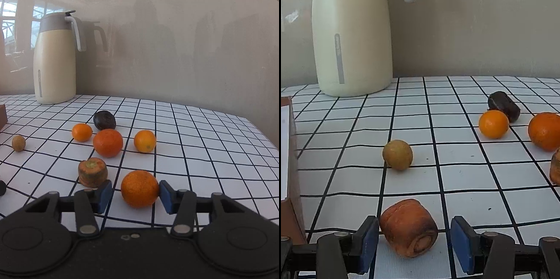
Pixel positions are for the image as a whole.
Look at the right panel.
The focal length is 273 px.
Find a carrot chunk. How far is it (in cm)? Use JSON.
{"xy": [409, 227], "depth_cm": 14.1}
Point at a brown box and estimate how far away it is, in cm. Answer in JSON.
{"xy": [289, 142], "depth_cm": 19.8}
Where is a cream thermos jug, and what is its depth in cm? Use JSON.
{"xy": [351, 23], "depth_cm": 36.4}
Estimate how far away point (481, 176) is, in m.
0.227
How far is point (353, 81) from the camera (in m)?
0.405
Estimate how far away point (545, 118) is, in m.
0.249
